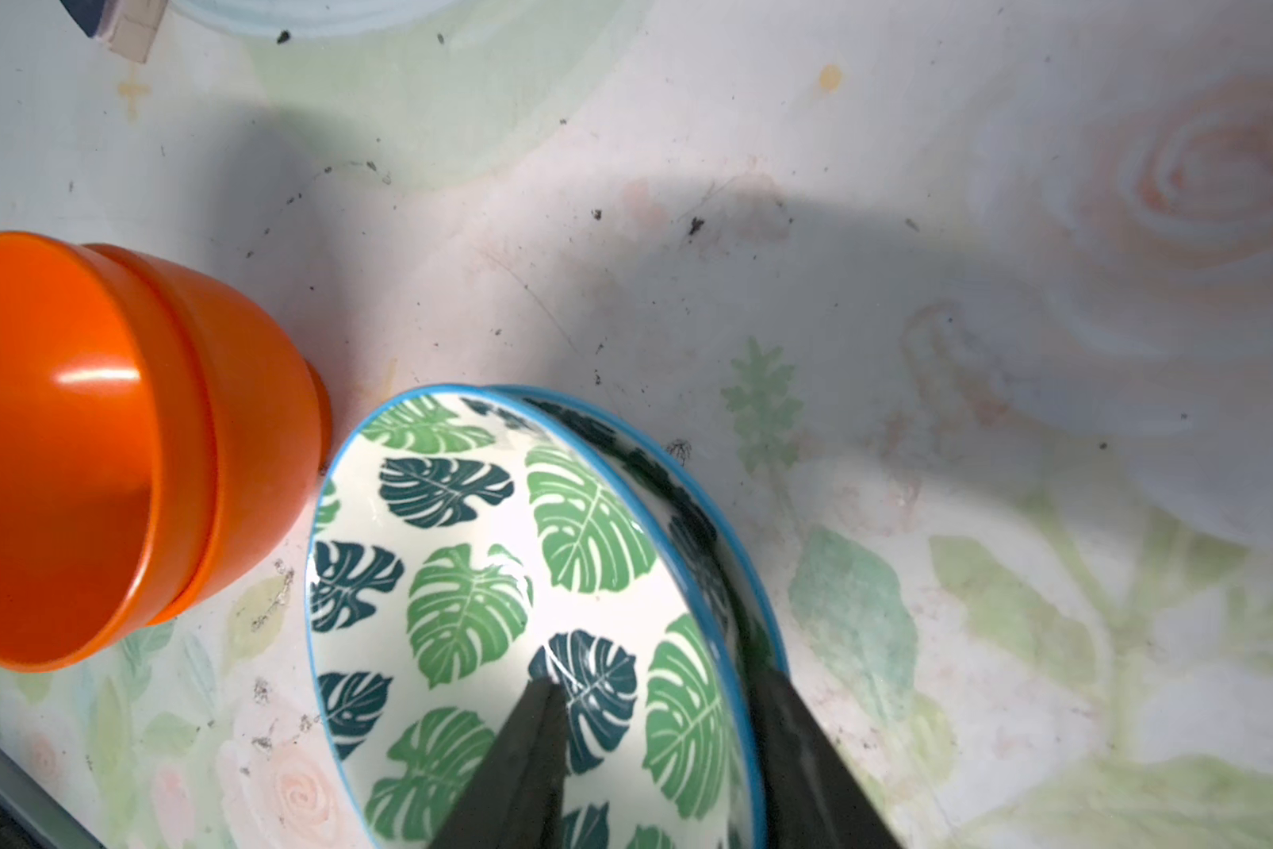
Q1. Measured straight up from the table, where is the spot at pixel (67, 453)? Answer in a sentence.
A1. The spot at pixel (67, 453) is 5.0 centimeters above the table.

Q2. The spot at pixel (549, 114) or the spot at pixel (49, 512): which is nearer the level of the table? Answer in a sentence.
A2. Of the spot at pixel (549, 114) and the spot at pixel (49, 512), the spot at pixel (549, 114) is lower.

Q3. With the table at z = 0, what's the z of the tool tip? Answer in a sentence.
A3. The tool tip's height over the table is 6.8 centimeters.

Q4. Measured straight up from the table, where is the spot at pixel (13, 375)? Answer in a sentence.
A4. Relative to the table, the height of the spot at pixel (13, 375) is 6.2 centimeters.

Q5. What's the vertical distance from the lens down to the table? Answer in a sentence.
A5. The lens's height over the table is 15.4 centimeters.

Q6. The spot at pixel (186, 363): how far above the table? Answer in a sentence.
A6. Measured up from the table, the spot at pixel (186, 363) is at 6.2 centimeters.

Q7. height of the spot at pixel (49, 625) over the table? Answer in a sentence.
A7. The spot at pixel (49, 625) is 7.1 centimeters above the table.

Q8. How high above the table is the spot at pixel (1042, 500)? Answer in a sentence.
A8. Relative to the table, the height of the spot at pixel (1042, 500) is 0.0 centimeters.

